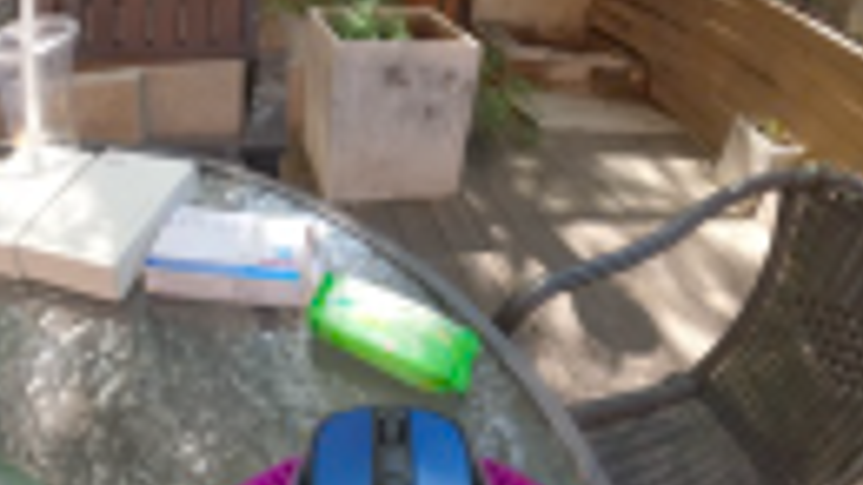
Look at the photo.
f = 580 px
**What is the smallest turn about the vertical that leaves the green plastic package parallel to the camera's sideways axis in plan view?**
19°

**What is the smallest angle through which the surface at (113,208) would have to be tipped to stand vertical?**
88°

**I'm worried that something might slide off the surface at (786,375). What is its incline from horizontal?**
77°

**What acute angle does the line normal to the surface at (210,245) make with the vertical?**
3°

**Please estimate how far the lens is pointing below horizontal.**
37°

